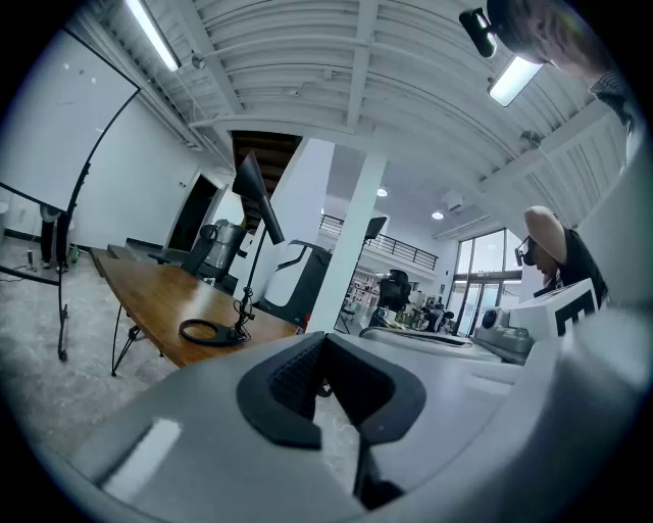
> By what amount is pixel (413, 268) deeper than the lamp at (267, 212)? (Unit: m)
approx. 6.69 m
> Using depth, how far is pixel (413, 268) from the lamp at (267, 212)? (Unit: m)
approx. 8.13 m
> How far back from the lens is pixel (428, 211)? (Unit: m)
approx. 6.25 m
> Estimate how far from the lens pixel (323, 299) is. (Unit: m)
approx. 1.30 m
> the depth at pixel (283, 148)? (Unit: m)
approx. 2.20 m
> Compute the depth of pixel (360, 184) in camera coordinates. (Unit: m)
approx. 1.44 m
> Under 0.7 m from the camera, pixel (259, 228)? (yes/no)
no
